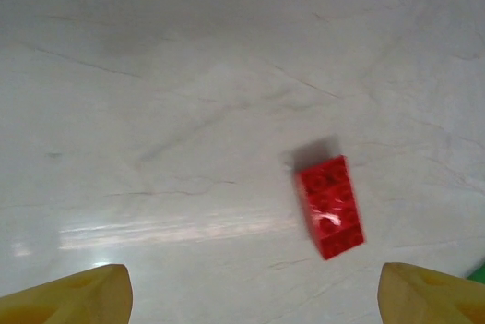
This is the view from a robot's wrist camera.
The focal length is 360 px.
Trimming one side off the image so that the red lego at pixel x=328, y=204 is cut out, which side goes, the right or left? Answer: right
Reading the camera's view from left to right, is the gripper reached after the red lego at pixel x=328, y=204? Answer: no
